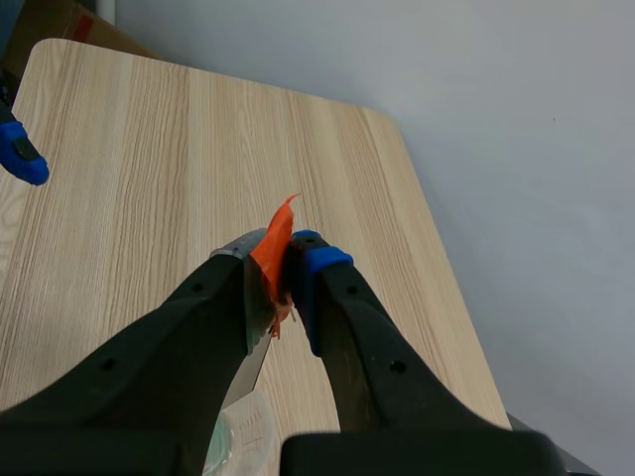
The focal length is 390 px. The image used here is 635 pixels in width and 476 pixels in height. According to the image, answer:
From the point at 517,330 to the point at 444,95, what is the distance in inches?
26.50

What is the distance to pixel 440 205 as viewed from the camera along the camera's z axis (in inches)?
34.75

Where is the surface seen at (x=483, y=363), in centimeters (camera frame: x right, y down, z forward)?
(22.7, 18.2, 54.8)

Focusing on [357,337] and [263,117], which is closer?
[357,337]

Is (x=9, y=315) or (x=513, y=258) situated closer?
(x=9, y=315)

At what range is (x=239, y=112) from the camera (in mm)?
619

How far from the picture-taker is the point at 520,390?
1.203 meters

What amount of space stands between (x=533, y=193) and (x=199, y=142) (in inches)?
25.12

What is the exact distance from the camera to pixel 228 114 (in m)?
0.606

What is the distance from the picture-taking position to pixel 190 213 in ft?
1.587

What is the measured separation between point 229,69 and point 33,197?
0.582m

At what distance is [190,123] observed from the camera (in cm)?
56.5

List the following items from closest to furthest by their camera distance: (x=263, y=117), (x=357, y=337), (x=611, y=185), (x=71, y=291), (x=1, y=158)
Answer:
(x=357, y=337) → (x=1, y=158) → (x=71, y=291) → (x=263, y=117) → (x=611, y=185)

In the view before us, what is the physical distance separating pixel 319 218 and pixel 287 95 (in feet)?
0.864

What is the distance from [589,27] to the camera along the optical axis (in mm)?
571

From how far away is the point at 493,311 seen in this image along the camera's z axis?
1029 millimetres

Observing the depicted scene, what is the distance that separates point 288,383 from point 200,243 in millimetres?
193

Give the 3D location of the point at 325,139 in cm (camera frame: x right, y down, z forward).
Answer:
(0.4, -16.6, 66.9)

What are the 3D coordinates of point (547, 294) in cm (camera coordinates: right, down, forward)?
(53.1, 13.9, 91.5)

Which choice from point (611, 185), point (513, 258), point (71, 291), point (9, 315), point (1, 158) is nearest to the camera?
point (1, 158)

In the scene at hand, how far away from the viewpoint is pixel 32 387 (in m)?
0.330

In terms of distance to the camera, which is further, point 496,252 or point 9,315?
point 496,252

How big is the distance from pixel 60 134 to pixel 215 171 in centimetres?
19.0
